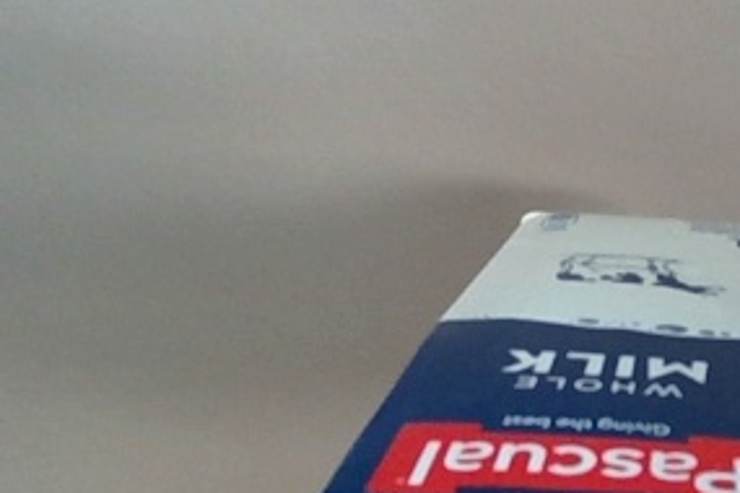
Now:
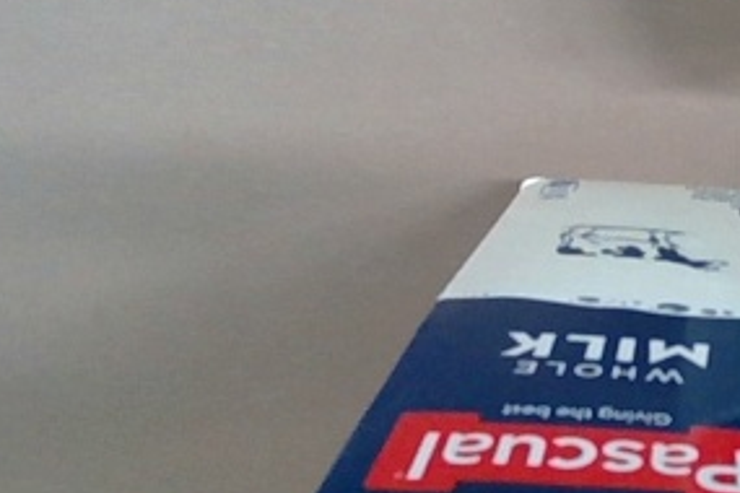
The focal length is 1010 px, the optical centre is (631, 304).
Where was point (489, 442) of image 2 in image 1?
moved
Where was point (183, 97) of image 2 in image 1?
hidden
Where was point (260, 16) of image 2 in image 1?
hidden
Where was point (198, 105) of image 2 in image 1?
hidden
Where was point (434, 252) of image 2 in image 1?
out of view
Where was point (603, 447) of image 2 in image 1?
moved
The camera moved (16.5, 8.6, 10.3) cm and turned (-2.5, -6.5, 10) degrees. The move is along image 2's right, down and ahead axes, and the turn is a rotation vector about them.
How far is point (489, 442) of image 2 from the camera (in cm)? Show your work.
Same point in image 1: it moved, so can't triangulate
Estimated depth ≈ 14.9 cm
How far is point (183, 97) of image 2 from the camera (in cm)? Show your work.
Same point in image 1: hidden, so can't triangulate
Estimated depth ≈ 33.3 cm
